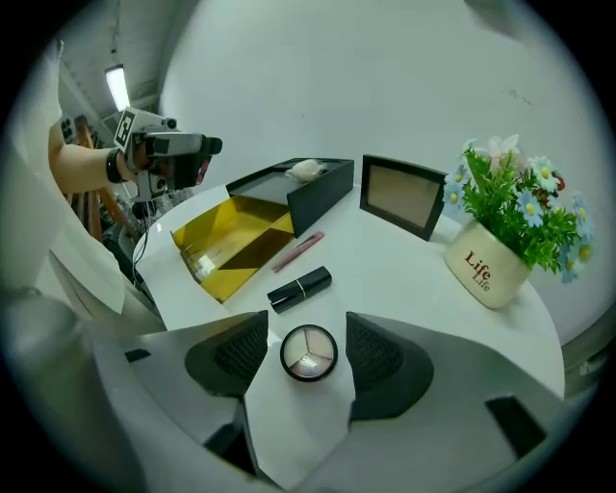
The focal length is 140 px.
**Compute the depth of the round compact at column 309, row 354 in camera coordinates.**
0.108 meters.

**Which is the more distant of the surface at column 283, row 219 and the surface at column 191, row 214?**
The surface at column 191, row 214 is further away.

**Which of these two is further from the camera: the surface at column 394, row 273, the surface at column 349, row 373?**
The surface at column 394, row 273 sits farther back.

